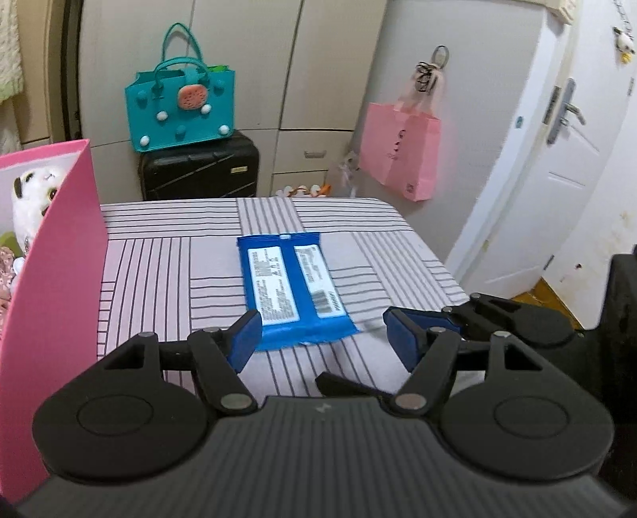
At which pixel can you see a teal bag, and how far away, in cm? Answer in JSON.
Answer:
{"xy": [181, 106], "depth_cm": 62.8}

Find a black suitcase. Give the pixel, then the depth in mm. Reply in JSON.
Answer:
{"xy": [199, 167], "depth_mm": 739}

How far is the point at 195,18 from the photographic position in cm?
62.5

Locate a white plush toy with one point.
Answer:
(30,195)

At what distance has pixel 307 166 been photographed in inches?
47.34

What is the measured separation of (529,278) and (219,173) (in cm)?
150.5

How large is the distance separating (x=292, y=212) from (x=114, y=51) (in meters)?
0.79

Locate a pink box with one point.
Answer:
(52, 255)

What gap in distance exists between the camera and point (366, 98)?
1106mm

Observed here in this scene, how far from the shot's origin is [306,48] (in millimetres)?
862

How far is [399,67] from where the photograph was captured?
0.92 meters

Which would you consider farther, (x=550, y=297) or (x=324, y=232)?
(x=550, y=297)

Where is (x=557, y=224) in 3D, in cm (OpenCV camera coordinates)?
(105.9, -9.3, 101.9)

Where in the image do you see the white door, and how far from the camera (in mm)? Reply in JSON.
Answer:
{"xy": [550, 159], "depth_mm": 694}

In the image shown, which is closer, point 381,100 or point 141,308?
point 141,308

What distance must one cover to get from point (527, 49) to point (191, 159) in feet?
3.04

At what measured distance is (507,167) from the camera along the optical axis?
2.229 ft

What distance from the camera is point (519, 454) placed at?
1.41 inches

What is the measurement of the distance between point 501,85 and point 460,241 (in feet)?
1.55

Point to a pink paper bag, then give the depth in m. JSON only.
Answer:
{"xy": [400, 154], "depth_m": 0.884}

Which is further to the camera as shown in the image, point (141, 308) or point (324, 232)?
point (324, 232)

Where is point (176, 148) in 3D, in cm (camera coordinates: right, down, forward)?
(-39.5, -26.8, 71.8)

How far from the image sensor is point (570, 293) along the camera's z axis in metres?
1.18
